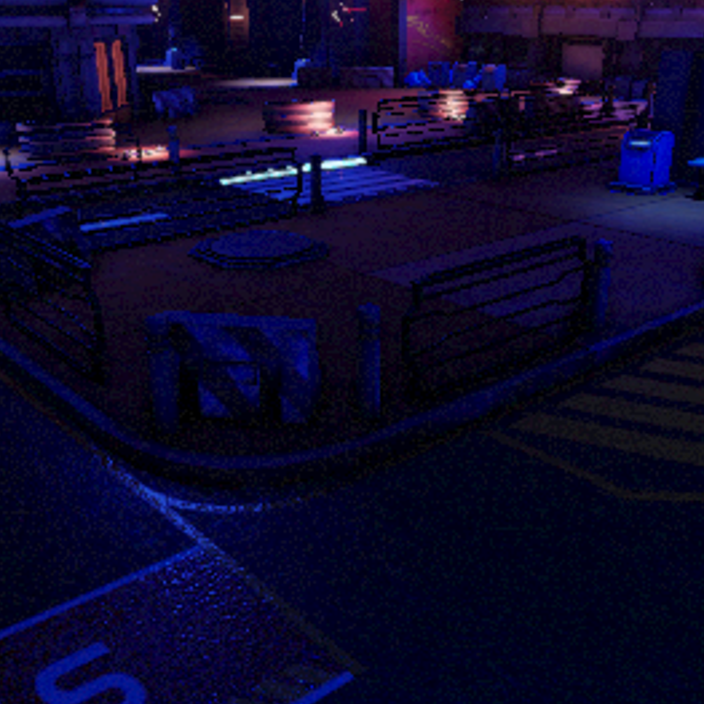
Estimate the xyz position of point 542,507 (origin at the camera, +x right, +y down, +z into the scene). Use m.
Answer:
(1.56, 1.28, 6.91)

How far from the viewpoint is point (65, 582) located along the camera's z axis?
19.9 ft

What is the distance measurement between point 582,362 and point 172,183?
40.1 feet

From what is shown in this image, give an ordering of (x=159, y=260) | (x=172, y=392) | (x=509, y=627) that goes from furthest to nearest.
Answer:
(x=159, y=260) > (x=172, y=392) > (x=509, y=627)

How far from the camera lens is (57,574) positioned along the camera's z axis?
20.2ft

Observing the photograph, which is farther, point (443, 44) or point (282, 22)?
point (282, 22)

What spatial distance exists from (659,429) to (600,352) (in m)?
1.63

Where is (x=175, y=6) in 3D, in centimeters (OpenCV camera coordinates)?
(-1063, -2081, 5298)

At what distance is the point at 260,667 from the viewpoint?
17.2 feet

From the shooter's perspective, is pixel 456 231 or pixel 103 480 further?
pixel 456 231

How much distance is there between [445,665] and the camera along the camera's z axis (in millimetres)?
5237

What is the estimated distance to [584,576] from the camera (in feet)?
19.8

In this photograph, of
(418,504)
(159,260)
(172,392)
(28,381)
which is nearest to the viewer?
(418,504)

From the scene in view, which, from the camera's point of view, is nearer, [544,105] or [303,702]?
[303,702]

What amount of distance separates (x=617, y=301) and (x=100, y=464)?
6927 millimetres

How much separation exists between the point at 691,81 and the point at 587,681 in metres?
15.8

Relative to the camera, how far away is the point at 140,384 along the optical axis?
8814 mm

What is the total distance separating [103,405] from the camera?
27.4 feet

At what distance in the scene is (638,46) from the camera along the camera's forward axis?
35.3 meters

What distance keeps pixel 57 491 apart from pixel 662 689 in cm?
494

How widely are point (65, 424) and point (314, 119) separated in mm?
19568

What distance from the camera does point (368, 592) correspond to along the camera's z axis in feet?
19.4

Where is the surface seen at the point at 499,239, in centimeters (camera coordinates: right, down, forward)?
(246, -183, 1420)
